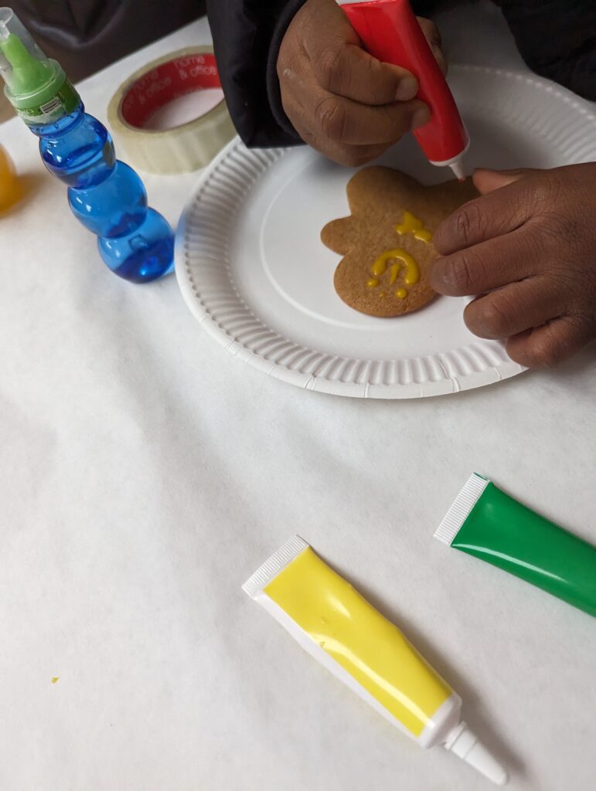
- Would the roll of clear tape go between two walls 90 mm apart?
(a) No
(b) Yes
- (b) Yes
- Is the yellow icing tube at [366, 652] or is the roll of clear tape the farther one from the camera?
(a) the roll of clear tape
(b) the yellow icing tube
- (a) the roll of clear tape
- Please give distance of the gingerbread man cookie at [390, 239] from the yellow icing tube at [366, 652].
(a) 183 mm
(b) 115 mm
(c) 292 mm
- (a) 183 mm
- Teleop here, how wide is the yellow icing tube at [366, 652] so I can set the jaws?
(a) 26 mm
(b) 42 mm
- (a) 26 mm
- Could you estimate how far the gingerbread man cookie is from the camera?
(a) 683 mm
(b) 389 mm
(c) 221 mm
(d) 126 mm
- (b) 389 mm
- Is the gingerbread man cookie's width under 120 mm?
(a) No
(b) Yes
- (b) Yes
